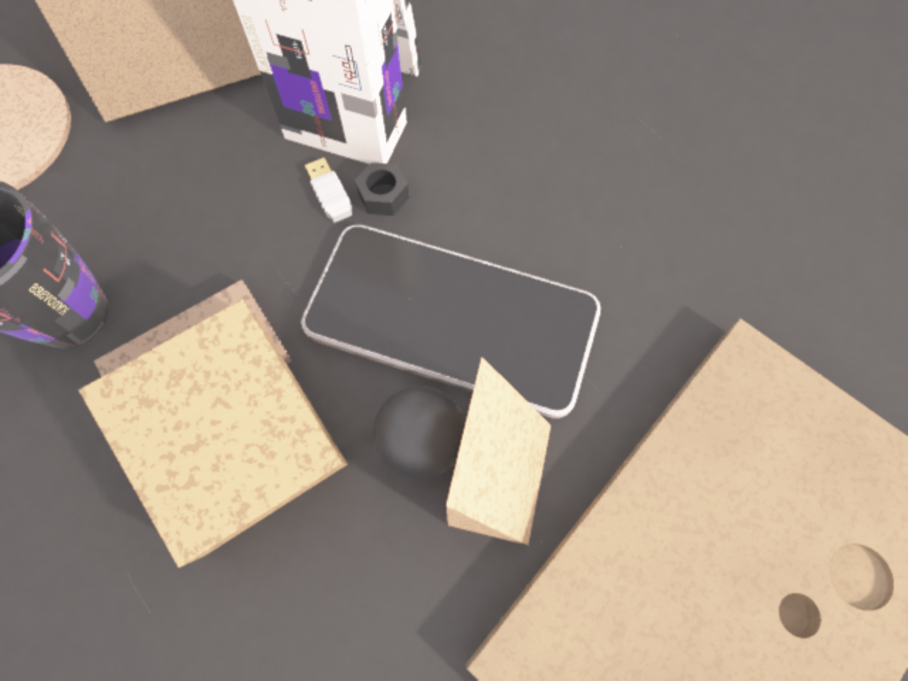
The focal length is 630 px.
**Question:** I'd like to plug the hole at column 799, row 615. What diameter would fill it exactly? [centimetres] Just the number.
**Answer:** 1.8

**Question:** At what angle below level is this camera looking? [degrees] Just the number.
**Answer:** 68

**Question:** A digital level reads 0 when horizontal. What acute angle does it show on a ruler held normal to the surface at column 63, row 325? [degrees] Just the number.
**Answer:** 9

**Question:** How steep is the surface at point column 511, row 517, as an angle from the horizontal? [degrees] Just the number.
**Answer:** 63

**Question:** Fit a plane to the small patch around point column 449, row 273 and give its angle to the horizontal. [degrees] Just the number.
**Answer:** 0

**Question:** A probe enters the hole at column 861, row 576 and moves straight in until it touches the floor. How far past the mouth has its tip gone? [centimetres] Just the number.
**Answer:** 0.4

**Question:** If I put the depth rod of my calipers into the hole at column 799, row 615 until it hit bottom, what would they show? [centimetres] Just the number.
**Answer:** 1.1

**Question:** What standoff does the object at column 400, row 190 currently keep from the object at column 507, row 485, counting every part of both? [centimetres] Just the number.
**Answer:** 12.1

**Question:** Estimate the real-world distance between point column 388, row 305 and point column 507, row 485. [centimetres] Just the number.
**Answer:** 11.4

